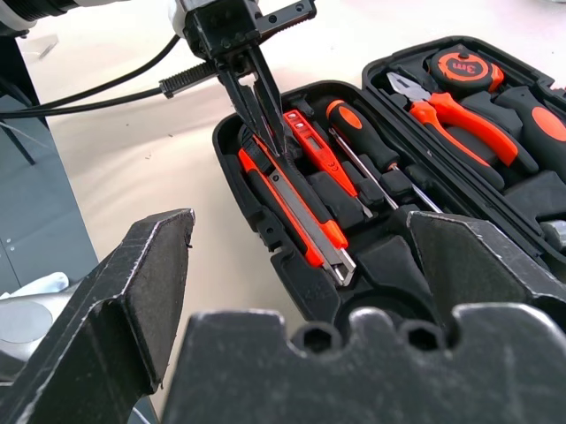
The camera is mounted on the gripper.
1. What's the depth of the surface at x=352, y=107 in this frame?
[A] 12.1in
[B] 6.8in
A
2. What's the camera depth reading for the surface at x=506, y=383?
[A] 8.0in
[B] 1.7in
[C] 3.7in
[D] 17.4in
B
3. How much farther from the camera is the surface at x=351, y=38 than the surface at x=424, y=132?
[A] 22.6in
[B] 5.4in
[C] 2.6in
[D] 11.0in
B
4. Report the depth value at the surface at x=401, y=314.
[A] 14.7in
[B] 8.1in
B
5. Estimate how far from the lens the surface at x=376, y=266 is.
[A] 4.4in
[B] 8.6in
B
